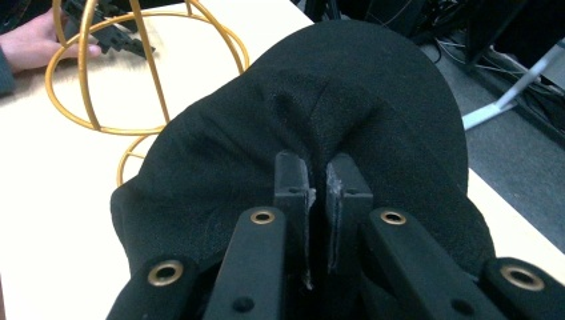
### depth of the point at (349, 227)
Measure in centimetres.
around 8.0 cm

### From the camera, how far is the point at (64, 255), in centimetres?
around 32.0 cm

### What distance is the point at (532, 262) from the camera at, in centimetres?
around 38.8 cm

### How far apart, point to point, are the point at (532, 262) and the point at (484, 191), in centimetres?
around 10.7 cm

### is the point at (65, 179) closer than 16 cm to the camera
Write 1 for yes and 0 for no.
0

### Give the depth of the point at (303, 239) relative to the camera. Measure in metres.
around 0.082 m

